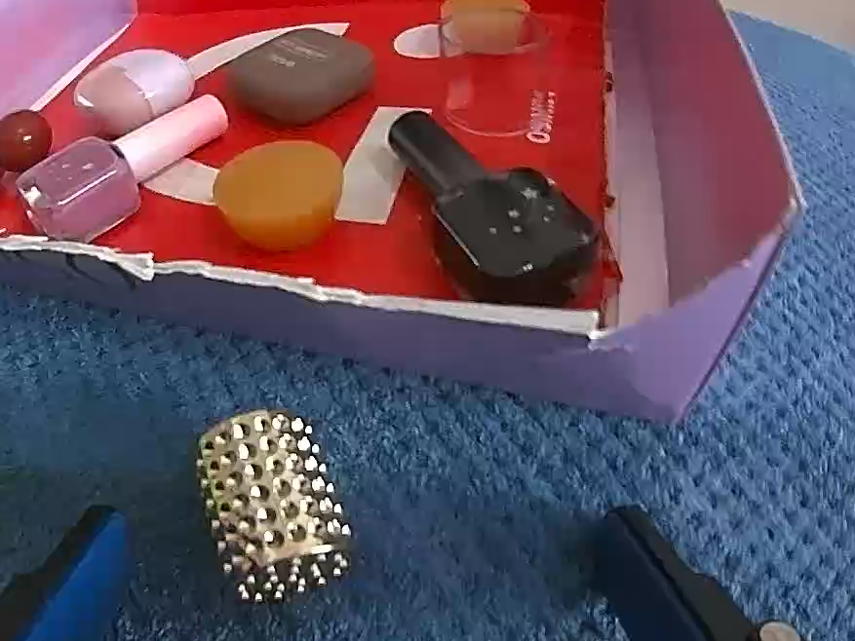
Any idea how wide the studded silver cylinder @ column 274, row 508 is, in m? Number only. 0.025
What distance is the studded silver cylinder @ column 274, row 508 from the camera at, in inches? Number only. 4.0
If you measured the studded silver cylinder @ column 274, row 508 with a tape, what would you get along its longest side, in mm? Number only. 36
